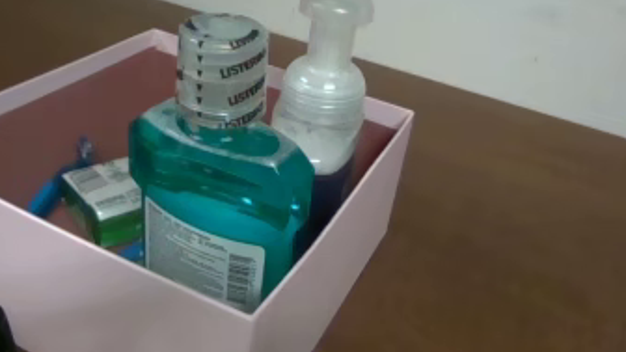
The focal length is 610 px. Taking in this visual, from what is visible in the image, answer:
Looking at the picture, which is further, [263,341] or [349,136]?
[349,136]

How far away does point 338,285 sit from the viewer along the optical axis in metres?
0.320

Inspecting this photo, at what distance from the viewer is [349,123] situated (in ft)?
0.986

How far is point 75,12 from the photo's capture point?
667 millimetres

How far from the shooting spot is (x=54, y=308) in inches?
10.42

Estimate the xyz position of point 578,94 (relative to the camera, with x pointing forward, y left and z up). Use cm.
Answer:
(58.1, -25.6, 8.0)

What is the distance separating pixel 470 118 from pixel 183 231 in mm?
395

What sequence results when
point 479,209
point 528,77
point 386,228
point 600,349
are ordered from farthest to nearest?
point 528,77
point 479,209
point 386,228
point 600,349

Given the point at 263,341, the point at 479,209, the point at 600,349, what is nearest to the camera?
the point at 263,341

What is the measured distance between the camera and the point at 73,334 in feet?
0.880

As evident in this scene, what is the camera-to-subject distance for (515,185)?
0.484 meters

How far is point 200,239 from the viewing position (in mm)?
239

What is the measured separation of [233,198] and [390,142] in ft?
0.518

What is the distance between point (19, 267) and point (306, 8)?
17.2 centimetres

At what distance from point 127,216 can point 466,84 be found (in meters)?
0.404

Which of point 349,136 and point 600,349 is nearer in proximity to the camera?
point 349,136

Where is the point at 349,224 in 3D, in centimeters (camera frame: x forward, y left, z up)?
(29.7, -1.7, -2.3)

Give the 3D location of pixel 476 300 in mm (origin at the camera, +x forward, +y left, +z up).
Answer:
(369, -97, -73)

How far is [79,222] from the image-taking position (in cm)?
36.5

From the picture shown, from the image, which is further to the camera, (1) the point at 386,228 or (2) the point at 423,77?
(2) the point at 423,77

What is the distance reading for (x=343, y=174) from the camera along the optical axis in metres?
0.308

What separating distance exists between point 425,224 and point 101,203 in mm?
215

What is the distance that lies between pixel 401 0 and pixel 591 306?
0.356m
